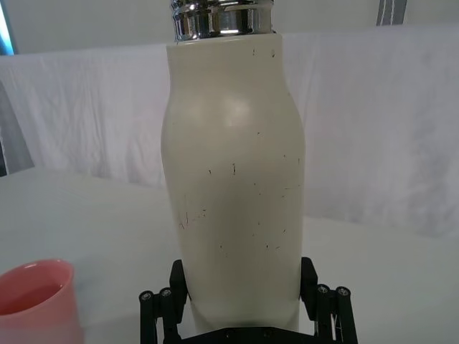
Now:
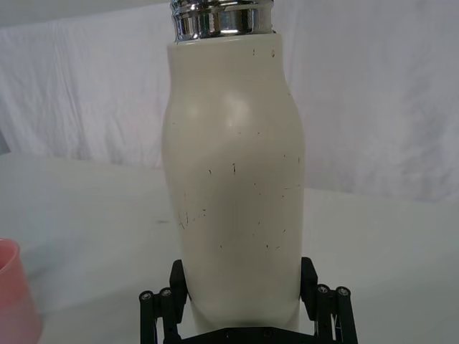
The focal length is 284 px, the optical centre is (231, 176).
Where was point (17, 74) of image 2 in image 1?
[48, 95]
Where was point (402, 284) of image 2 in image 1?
[405, 316]
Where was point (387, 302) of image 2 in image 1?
[391, 333]
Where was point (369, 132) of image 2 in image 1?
[377, 168]
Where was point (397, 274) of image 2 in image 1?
[401, 306]
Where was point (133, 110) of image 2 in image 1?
[155, 134]
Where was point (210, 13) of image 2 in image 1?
moved
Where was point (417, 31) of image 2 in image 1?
[422, 82]
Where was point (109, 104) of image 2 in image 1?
[132, 128]
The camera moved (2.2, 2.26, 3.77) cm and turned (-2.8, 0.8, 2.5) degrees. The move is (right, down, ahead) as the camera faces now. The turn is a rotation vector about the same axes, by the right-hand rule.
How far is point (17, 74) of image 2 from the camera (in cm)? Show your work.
In image 1: (48, 95)
Lens distortion: small
With the camera's turn undone = (48, 95) rotated by (2.8, -0.8, -2.5) degrees = (36, 87)
Parallax in x = 36 − 17 = 19 px
Pixels from centre = 36 − 231 = -195 px
Depth = (focal length × move right − pixels from centre × move ahead) / parallax = (284 × 2.2 − (-195) × 3.77) / 19 = (624.8 − (-735.15)) / 19 = 1359.95 / 19 = 71.6 cm
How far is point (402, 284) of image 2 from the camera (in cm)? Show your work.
In image 1: (405, 316)
Lens distortion: small
With the camera's turn undone = (405, 316) rotated by (2.8, -0.8, -2.5) degrees = (401, 291)
Parallax in y = 291 − 284 = 7 px, too small to triangulate
Depth ≈ 27.5 cm
